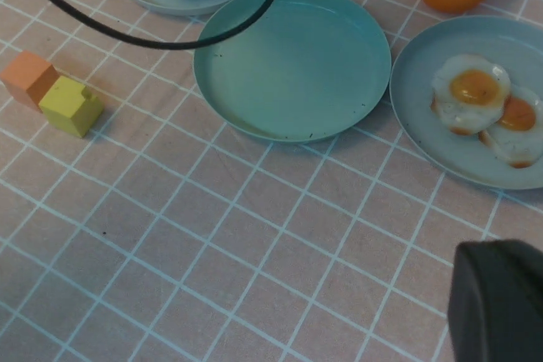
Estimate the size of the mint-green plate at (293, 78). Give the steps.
True size ≈ 17.8 cm
Edges: (228, 122), (370, 16)
Apparent size = √((370 − 228)² + (122 − 16)²) = 177 px
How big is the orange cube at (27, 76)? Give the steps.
True size ≈ 4.6 cm
Edges: (16, 99), (39, 56)
Apparent size = √((39 − 16)² + (99 − 56)²) = 49 px
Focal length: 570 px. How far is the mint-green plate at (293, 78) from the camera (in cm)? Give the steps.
Depth = focal length × true size / apparent size = 570 × 17.8 / 177 = 57.3 cm
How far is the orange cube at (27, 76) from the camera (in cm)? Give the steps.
Depth = focal length × true size / apparent size = 570 × 4.6 / 49 = 53.5 cm
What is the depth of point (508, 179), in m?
0.483
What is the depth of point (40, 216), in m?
0.479
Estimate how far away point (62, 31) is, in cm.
58.5
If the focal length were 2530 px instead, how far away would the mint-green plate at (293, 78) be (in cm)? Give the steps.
Depth = focal length × true size / apparent size = 2530 × 17.8 / 177 = 254.4 cm
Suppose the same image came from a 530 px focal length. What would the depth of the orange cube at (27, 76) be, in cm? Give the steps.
Depth = focal length × true size / apparent size = 530 × 4.6 / 49 = 49.8 cm
